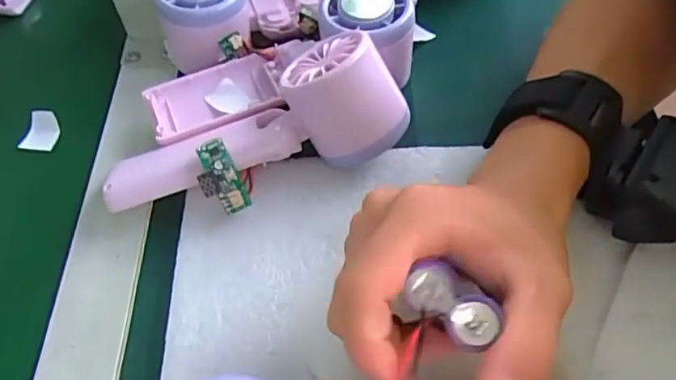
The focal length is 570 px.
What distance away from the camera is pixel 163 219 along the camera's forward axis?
0.302 m

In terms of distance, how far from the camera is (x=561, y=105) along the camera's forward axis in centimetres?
26.7

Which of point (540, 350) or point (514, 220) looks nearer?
point (540, 350)

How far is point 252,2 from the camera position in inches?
14.56

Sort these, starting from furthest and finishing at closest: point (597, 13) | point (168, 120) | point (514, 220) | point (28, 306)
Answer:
point (28, 306)
point (168, 120)
point (597, 13)
point (514, 220)

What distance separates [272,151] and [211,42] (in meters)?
0.095

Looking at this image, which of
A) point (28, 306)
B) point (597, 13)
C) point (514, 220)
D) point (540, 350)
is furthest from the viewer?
point (28, 306)

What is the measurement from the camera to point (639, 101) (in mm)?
309

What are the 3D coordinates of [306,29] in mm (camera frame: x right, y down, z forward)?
(-20, -100, 353)

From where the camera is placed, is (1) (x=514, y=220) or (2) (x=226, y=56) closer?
(1) (x=514, y=220)

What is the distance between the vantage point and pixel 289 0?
0.389m

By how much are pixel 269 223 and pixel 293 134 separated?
49 mm

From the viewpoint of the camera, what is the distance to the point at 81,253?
1.003ft

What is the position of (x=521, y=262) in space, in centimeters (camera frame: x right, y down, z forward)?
(6.3, 2.5, 19.7)

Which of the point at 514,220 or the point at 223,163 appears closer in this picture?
the point at 514,220

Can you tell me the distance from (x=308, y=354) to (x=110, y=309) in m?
0.107

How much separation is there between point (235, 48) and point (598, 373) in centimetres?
26.2

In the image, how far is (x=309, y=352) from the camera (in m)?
0.265

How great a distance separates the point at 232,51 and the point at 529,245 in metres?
0.225

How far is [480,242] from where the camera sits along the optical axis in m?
0.198

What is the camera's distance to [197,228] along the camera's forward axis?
0.977 feet

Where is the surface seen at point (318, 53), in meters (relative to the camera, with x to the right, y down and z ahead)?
(-0.011, -0.075, 0.315)

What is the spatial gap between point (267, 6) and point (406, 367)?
266 mm
